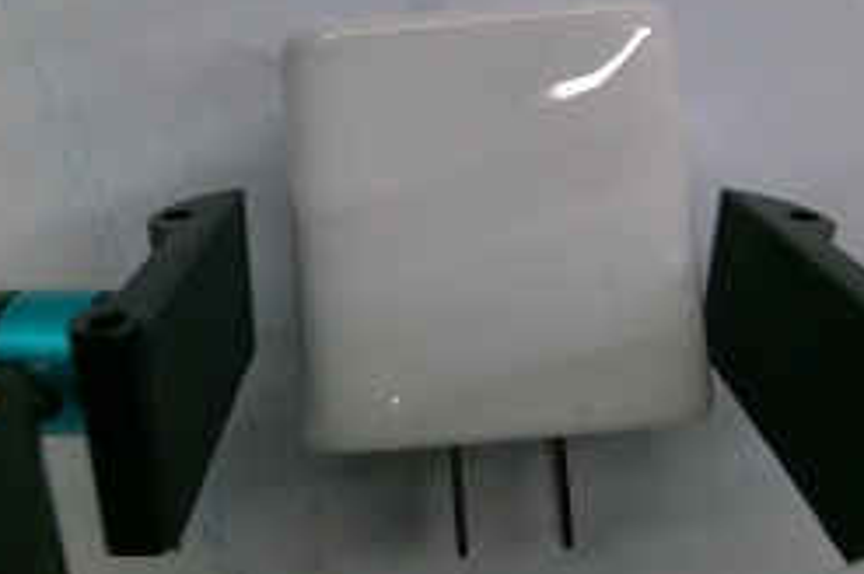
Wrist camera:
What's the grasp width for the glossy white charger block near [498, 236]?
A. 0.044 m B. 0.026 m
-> A.
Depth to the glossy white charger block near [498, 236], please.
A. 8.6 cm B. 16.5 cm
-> A.
